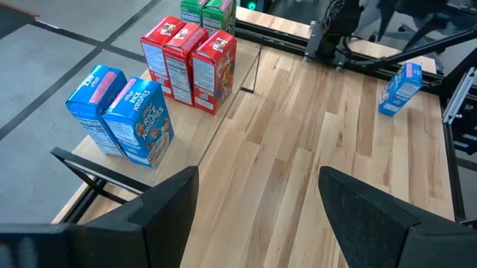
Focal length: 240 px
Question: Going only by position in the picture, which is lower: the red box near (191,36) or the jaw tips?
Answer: the jaw tips

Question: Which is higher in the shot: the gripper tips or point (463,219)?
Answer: the gripper tips

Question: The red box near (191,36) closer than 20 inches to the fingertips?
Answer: yes

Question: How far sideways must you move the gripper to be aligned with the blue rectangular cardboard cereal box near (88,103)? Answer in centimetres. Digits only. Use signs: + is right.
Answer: -19.5

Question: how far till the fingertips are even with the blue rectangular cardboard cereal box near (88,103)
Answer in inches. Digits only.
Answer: 7.4

